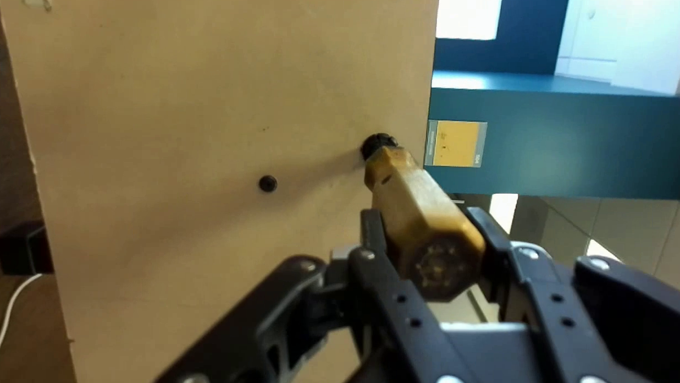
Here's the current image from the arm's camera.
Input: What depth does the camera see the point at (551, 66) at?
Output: Its depth is about 9.2 feet.
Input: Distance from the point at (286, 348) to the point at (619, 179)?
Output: About 7.7 feet.
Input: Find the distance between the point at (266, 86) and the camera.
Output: About 0.9 feet from the camera.
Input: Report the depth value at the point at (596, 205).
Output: 8.0 feet.
